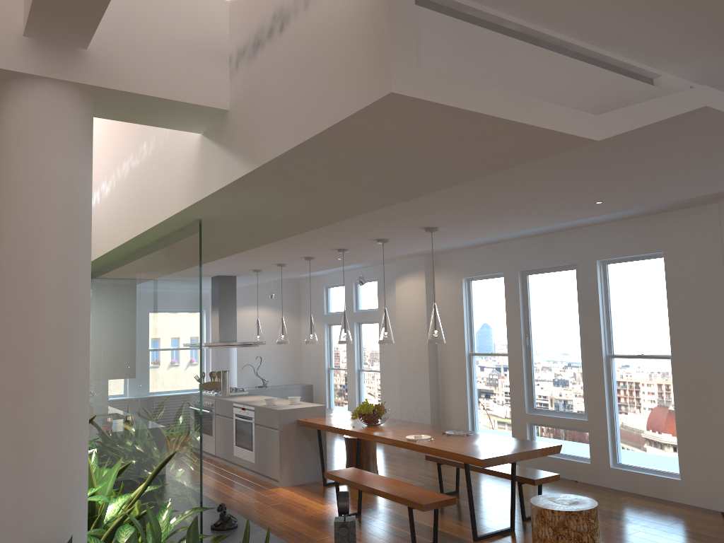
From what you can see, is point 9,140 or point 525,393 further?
point 525,393

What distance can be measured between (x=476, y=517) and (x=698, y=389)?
2318mm

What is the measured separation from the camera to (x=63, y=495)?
2.15m

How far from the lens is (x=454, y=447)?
5.02 meters

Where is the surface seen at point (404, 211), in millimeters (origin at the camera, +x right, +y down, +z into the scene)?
(311, -442, 4641)

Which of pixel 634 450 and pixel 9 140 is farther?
pixel 634 450

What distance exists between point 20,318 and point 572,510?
3661 mm

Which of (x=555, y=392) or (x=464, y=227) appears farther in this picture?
(x=555, y=392)

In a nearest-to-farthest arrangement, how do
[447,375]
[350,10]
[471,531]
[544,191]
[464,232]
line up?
[350,10]
[544,191]
[471,531]
[464,232]
[447,375]

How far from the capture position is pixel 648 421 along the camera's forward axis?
615 cm

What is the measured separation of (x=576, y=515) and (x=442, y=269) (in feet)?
15.5

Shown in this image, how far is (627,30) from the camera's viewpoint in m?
2.29

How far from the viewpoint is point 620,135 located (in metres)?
2.94

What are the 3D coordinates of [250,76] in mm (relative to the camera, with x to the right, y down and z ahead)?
(-433, -760, 2436)

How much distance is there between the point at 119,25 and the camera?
2.39m

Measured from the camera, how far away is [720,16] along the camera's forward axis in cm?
220

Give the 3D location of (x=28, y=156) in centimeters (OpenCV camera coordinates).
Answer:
(-117, -40, 220)

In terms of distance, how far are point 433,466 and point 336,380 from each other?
3.62 meters

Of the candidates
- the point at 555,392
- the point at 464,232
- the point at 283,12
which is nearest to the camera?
the point at 283,12

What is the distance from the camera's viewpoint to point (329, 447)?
9111 millimetres

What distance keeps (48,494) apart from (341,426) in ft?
14.5

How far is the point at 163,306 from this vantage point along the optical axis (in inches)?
150

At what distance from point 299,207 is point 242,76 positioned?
30.7 inches
